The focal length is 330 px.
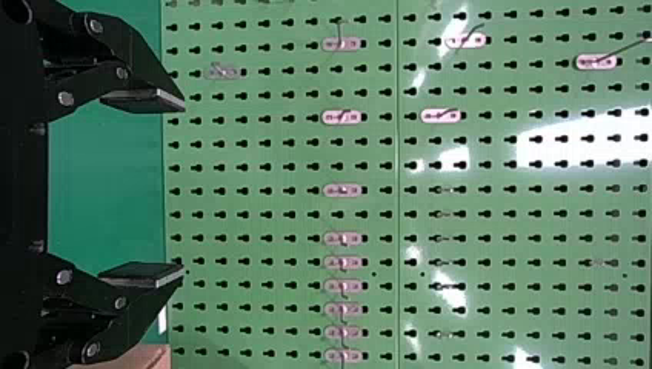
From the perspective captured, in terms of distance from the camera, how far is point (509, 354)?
1.988 feet

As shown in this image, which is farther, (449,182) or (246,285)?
(246,285)

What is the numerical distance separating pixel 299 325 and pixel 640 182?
2.167 ft

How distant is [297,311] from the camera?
621mm

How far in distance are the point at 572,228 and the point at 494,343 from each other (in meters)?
0.25

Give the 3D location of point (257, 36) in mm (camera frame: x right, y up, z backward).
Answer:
(-126, 280, -614)

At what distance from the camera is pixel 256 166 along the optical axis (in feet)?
2.03

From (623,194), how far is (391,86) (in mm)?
451

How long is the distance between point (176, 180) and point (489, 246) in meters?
0.59

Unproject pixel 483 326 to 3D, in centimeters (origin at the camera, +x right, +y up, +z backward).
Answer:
(29.2, -25.8, -60.8)

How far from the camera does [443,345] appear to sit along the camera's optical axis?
614 millimetres

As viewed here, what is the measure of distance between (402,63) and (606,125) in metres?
0.37

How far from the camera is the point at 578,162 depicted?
1.912ft

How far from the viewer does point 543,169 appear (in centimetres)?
58.7

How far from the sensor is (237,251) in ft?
2.04

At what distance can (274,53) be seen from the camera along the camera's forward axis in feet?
2.01

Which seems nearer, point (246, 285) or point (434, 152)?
point (434, 152)

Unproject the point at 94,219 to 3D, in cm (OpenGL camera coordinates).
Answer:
(-41.7, -5.8, -59.5)

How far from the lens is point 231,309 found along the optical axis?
0.63m

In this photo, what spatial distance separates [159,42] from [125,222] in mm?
346
